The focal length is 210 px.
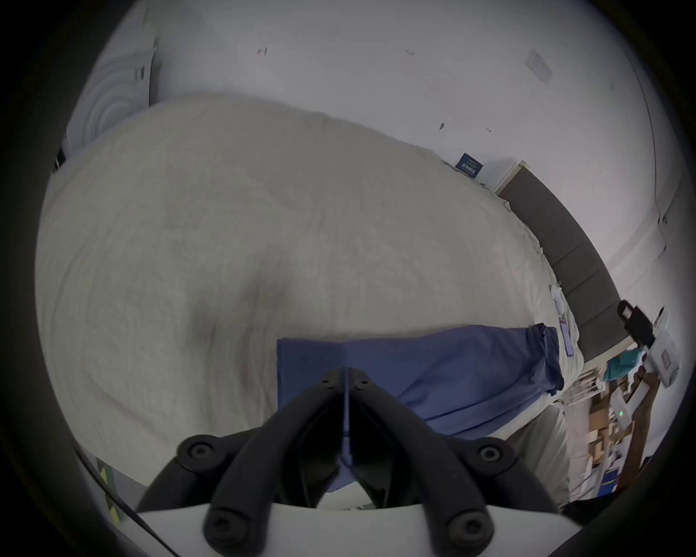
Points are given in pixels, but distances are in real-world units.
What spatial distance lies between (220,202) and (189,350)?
0.20 metres

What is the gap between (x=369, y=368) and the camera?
176 mm

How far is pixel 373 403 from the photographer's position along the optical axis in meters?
0.07

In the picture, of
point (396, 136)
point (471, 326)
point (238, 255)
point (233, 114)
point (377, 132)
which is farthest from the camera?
point (396, 136)

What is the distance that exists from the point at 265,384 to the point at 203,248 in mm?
166

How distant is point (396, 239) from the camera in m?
0.33

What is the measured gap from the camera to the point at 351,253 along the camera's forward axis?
0.28m

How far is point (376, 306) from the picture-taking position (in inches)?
9.80

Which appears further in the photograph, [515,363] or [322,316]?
[515,363]

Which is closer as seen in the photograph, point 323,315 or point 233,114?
point 323,315

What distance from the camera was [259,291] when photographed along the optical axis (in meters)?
0.20

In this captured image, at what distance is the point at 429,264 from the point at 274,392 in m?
0.30

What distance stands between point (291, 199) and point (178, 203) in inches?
6.87

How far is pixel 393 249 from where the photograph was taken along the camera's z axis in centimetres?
31.7

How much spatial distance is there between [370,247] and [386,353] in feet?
0.53

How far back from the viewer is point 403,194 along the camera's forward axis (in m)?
0.44

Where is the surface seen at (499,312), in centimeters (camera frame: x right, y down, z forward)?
(32.0, 7.0, 35.8)

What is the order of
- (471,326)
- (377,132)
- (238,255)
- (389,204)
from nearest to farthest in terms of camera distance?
(238,255), (471,326), (389,204), (377,132)

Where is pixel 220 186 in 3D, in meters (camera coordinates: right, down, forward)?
(-0.197, -0.142, 0.257)

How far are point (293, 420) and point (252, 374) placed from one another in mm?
121

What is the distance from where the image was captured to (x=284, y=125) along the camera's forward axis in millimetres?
468

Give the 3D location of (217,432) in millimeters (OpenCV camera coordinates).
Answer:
(-110, 128, 116)

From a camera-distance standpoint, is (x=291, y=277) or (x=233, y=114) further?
(x=233, y=114)
